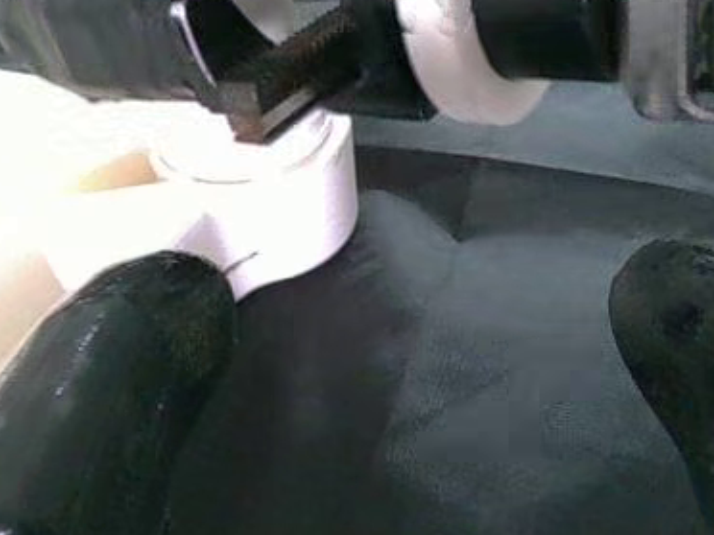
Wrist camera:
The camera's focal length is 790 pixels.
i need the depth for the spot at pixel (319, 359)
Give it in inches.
8.0
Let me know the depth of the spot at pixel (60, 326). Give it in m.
0.075
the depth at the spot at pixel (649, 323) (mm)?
89
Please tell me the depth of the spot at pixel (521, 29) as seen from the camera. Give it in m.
0.110
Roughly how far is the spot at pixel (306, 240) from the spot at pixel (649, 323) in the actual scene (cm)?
14.1
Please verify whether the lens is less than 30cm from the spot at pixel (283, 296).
yes
